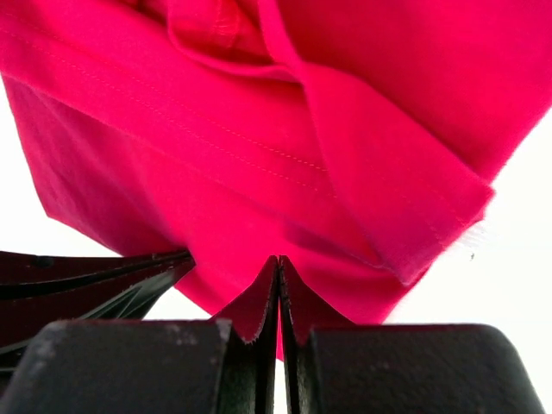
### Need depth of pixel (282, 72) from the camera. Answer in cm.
It's 12.0cm away.

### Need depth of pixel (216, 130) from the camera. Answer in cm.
It's 14.2cm away.

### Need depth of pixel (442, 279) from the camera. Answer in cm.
It's 14.9cm away.

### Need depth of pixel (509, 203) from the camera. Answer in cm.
It's 11.9cm away.

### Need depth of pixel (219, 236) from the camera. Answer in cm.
It's 17.5cm away.

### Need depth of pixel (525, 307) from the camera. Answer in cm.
It's 14.0cm away.

